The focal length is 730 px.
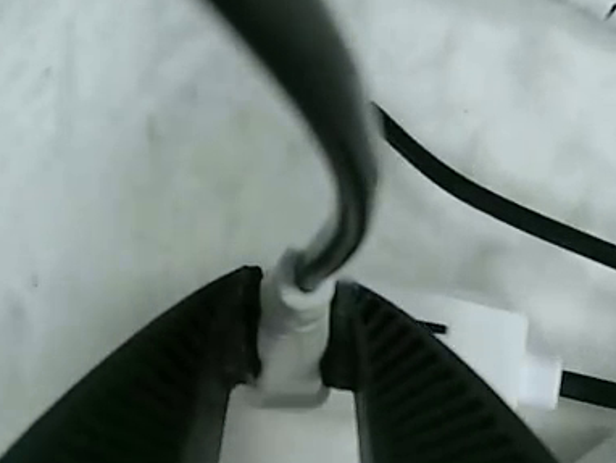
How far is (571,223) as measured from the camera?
162 millimetres

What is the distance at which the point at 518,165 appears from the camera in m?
0.167

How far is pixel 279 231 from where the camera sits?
0.176 metres

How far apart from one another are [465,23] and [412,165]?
0.123ft

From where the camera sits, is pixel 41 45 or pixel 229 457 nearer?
pixel 229 457

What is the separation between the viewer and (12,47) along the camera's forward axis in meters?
0.204

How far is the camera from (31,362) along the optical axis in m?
0.184

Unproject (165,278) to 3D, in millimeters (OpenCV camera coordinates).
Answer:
(-35, 11, 180)

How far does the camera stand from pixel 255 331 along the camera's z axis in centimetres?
13.0

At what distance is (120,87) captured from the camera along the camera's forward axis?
19.4cm

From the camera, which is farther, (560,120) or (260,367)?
(560,120)

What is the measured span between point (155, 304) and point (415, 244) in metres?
0.064

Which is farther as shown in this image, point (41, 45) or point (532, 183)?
point (41, 45)

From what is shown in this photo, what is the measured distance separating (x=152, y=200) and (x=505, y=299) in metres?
0.089

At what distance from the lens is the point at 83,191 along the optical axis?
7.48 inches

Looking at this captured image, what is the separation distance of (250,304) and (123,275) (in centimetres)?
6.4

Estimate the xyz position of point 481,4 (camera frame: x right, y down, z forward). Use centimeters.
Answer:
(4.2, -5.5, 17.6)
